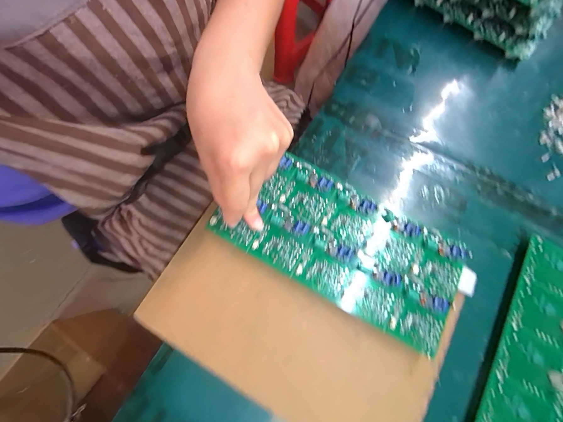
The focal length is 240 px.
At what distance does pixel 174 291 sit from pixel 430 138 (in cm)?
32.0

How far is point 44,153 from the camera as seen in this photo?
5.78 inches

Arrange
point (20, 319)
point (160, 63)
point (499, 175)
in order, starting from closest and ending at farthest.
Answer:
1. point (160, 63)
2. point (499, 175)
3. point (20, 319)

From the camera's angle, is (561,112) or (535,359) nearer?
(535,359)

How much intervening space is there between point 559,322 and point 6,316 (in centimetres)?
123.2

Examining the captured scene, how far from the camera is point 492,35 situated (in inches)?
12.46

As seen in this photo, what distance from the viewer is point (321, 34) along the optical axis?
73.8cm

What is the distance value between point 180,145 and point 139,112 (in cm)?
6.7

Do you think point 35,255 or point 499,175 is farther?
point 35,255

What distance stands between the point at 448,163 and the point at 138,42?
0.312m

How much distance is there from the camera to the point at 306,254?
0.219 m

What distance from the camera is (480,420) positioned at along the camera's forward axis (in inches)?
7.64

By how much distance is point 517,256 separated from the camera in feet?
0.784

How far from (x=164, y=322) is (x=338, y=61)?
79.1 centimetres

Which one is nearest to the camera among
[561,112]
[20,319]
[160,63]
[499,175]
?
[160,63]

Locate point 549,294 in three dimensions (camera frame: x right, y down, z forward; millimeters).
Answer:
(251, 78, 222)

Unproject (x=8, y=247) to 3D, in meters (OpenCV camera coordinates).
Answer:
(-0.965, 0.127, 0.836)

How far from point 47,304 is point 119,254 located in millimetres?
807

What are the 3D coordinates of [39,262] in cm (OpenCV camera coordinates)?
(-89.2, 18.9, 87.2)

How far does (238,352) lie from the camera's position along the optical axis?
20.8cm

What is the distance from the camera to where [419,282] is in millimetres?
216

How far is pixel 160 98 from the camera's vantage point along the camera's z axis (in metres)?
0.208
